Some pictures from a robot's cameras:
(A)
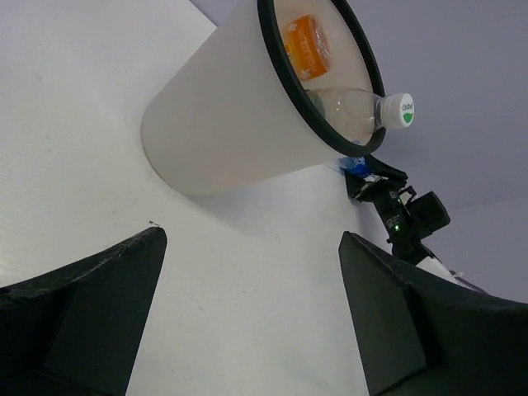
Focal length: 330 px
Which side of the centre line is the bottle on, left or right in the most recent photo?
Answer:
right
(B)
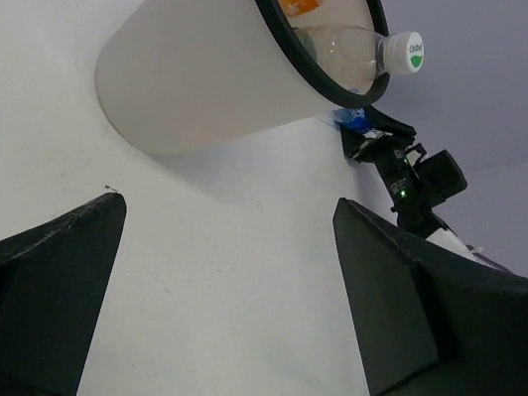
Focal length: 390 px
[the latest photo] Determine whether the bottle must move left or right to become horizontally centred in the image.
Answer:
left
